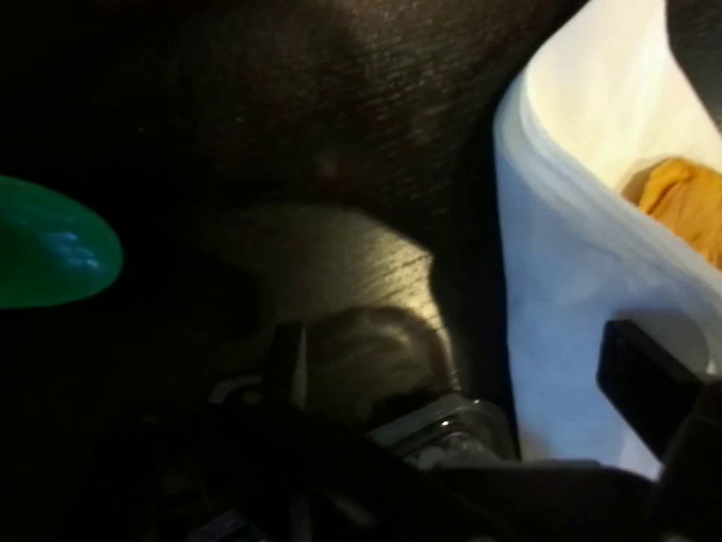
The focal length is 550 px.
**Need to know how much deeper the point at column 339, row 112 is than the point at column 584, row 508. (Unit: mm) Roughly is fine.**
67 mm

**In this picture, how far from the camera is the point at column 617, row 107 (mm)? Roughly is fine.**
182 mm

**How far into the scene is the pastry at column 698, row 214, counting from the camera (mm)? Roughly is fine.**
204 mm

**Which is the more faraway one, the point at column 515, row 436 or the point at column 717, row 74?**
the point at column 515, row 436

